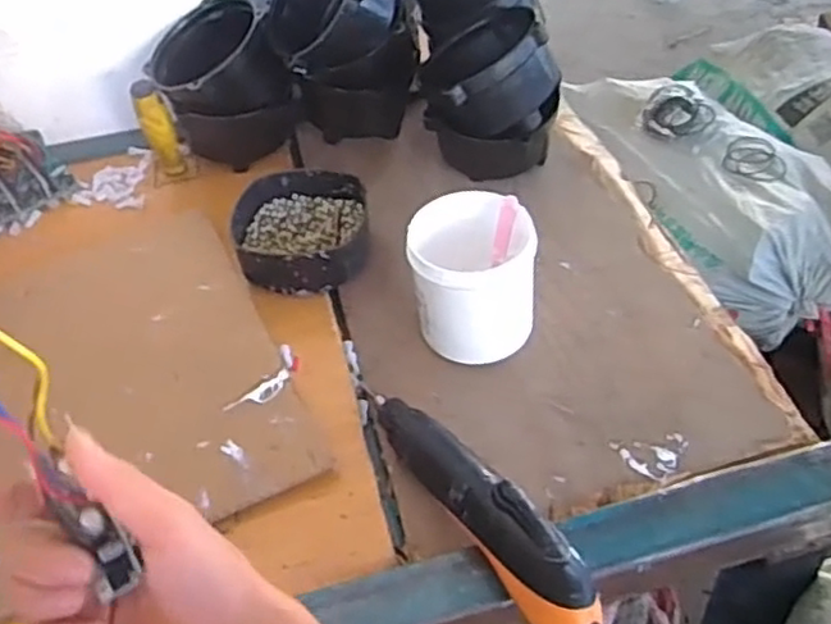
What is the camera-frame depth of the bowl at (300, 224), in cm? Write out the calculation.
Edges: (230, 231), (369, 231)
Actual size across the line of sight ≈ 12.6 cm
Size in pixels = 369 - 230 = 139 px
Focal length ≈ 810 px
Distance = focal length · actual size / size in pixels = 810 · 12.6 / 139 = 73.4 cm
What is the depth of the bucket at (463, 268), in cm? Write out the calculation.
Edges: (472, 190), (472, 367)
Actual size across the line of sight ≈ 14.1 cm
Size in pixels = 367 - 190 = 177 px
Distance = focal length · actual size / size in pixels = 810 · 14.1 / 177 = 64.5 cm
